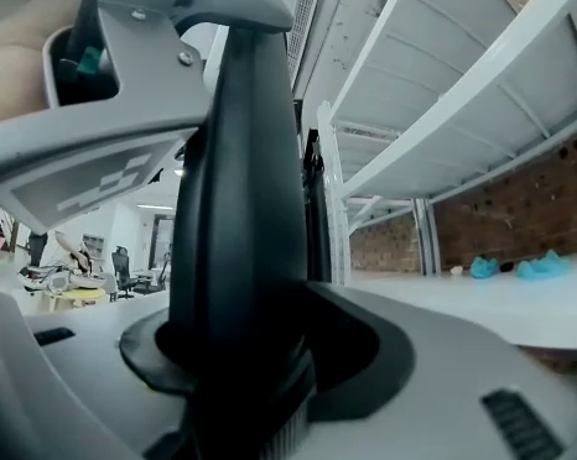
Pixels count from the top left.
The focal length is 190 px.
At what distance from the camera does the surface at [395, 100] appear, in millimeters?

I'd say 730 mm.

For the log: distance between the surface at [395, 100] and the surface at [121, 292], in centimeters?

It's about 465.4 cm.

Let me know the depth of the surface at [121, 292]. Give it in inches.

That's 110.2 in.

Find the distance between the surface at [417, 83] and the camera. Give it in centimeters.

It's 60.7 cm away.

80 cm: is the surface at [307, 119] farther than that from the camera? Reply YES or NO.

YES

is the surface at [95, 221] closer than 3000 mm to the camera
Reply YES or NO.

NO

